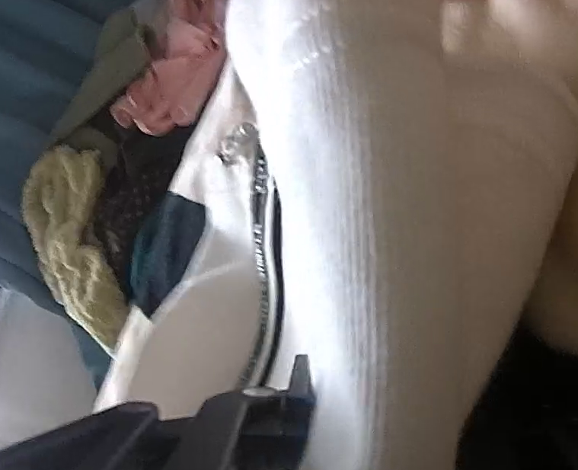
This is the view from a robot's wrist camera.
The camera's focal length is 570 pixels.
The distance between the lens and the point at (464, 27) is 7.3in.
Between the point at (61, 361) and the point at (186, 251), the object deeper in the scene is the point at (61, 361).
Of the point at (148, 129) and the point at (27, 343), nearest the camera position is the point at (148, 129).
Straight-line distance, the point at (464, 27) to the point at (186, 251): 8.9in.
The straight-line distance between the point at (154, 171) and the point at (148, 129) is 3.1in.
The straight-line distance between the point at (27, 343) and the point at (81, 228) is 19.5in.
